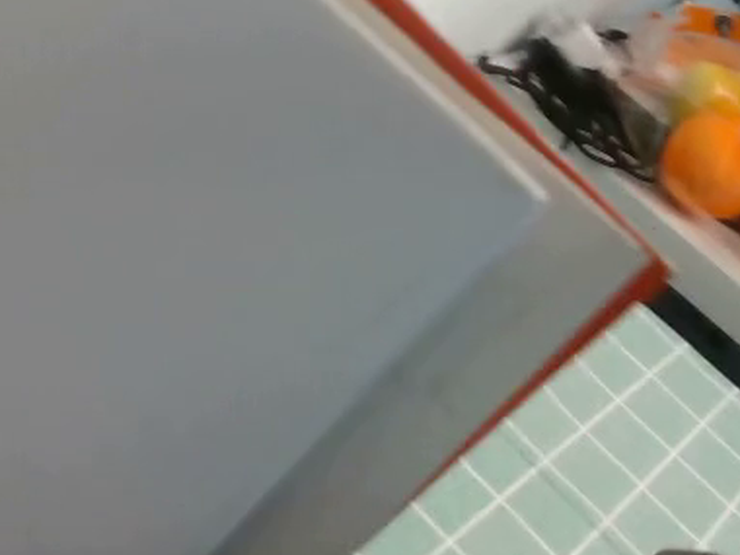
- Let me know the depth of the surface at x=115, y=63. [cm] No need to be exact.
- 11 cm.
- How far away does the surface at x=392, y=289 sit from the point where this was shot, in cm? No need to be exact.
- 12 cm.
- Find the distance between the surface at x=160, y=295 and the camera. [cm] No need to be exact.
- 12 cm.
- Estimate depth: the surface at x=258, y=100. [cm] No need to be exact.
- 11 cm.
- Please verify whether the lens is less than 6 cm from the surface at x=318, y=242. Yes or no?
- No.
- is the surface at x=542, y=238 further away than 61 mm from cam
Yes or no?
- Yes.
